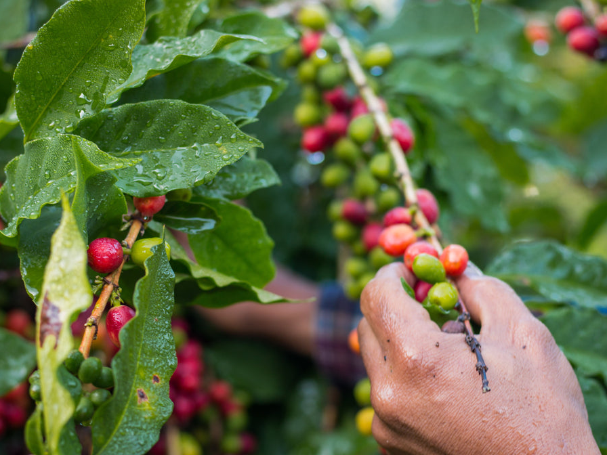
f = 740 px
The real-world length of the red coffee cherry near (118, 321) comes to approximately 1.6 centimetres.
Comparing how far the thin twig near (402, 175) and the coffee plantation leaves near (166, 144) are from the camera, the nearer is the coffee plantation leaves.
